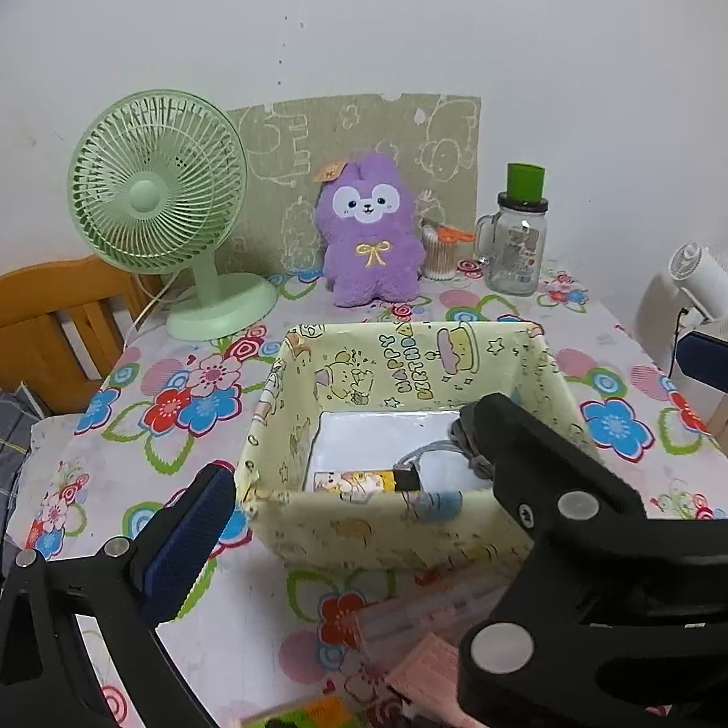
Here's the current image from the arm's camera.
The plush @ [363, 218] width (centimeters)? roughly 12.3 centimeters
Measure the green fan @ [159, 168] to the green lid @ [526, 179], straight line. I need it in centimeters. roughly 42.9 centimeters
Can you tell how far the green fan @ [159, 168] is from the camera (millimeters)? roughly 285 millimeters
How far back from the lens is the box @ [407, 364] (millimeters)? roughly 297 millimeters
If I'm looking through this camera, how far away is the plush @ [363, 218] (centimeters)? roughly 46.7 centimeters
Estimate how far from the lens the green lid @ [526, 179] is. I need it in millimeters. roughly 424 millimeters
